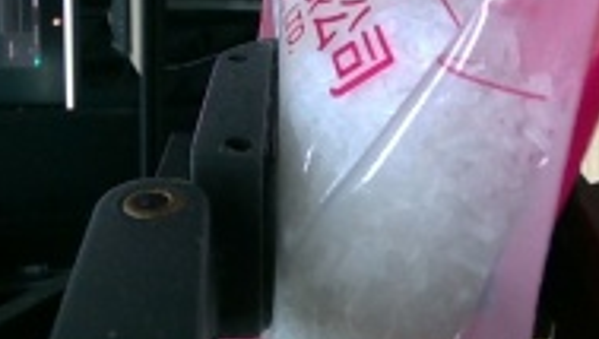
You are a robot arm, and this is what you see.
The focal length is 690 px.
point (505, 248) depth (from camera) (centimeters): 7
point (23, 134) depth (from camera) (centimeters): 165
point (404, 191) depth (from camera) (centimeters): 7
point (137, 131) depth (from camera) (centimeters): 169
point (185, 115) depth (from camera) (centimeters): 169
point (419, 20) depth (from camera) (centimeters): 8
